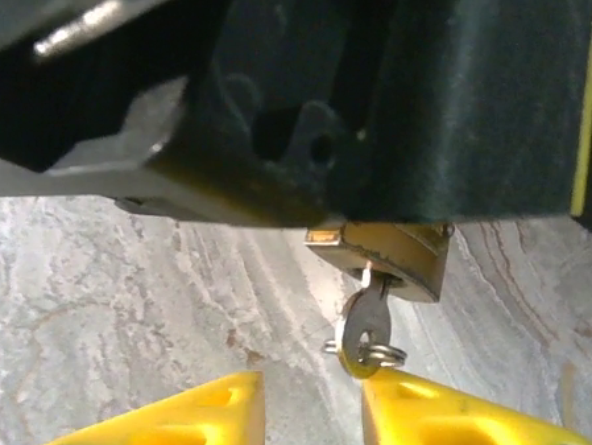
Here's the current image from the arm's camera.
how far away is the spot at pixel (161, 296) from the camera in this shot
(in meters) Round it. Leave out the unit.
Answer:
0.14
Depth comparison between the spot at pixel (50, 218) and the spot at pixel (570, 192): which is farther?
Answer:
spot at pixel (50, 218)
distance from camera to the spot at pixel (563, 291)? (in meters) Round it. Leave out the unit.
Answer:
0.15
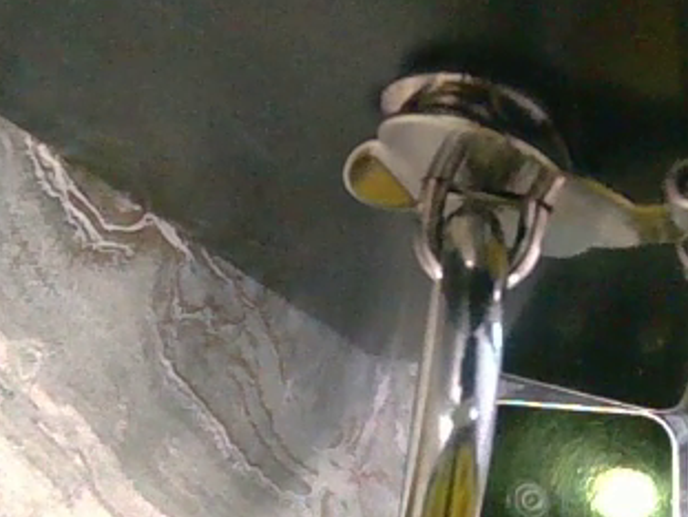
how far away is the spot at pixel (138, 25) from the camera in this shot
(in meters) Round it. Leave out the unit.
Answer:
0.07
Depth comparison between the spot at pixel (244, 222) and the spot at pixel (432, 100): which is farther?
Answer:
spot at pixel (244, 222)
distance from camera to the spot at pixel (549, 155)? (in meters) Round it. Leave out the unit.
Answer:
0.07
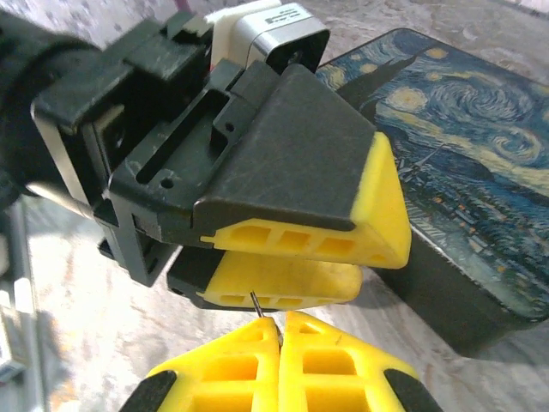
how far away is the spot at pixel (257, 108) from the camera in this shot
(in meters) Round it. Leave out the unit.
Answer:
0.10
Depth comparison between the spot at pixel (282, 99) and the spot at pixel (450, 142): which is farther?
Answer:
spot at pixel (450, 142)
distance from camera to the spot at pixel (316, 156)? (in meters) Round it. Leave out the unit.
Answer:
0.09
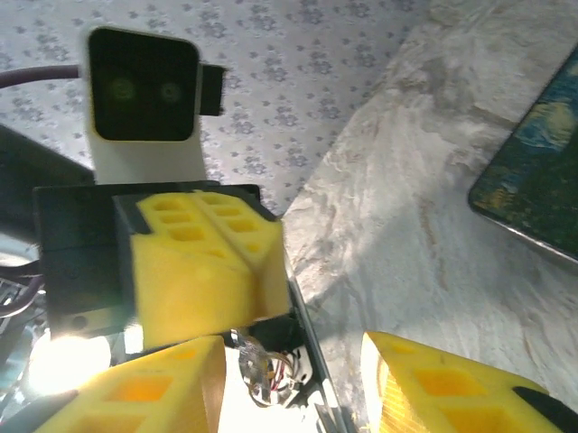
how far away is the spot at pixel (76, 101) from the camera in this shot
(in meters) Round it. Leave out the unit.
Answer:
0.60
Depth comparison between the spot at pixel (217, 99) and the spot at pixel (224, 250): which is farther?
Answer:
spot at pixel (217, 99)
distance from camera to the spot at pixel (406, 369)? (in meters) Round it. Leave out the unit.
Answer:
0.07
